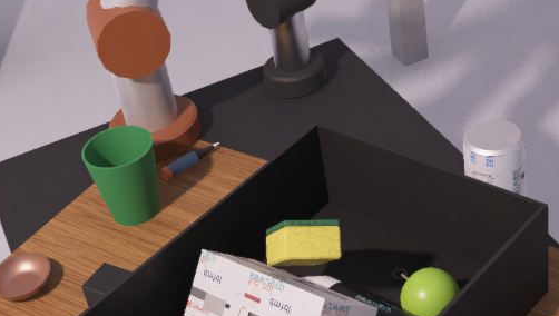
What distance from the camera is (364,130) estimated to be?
1.430m

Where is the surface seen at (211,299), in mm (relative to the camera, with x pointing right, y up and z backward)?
(-70, -145, -1073)

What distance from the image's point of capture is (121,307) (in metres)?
1.084

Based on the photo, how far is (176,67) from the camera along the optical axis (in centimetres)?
283.6

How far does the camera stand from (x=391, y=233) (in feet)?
4.106

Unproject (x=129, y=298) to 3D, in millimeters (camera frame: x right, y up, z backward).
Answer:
(-155, -146, -1089)

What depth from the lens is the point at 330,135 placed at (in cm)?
124.0

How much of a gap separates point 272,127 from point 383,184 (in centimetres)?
28.8

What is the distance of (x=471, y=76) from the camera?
258.0 cm

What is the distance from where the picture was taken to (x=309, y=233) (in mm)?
1052

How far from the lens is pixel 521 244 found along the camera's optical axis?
105.5cm

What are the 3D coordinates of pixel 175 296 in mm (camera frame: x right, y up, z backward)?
(-113, -151, -1144)

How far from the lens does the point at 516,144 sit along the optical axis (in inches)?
45.55
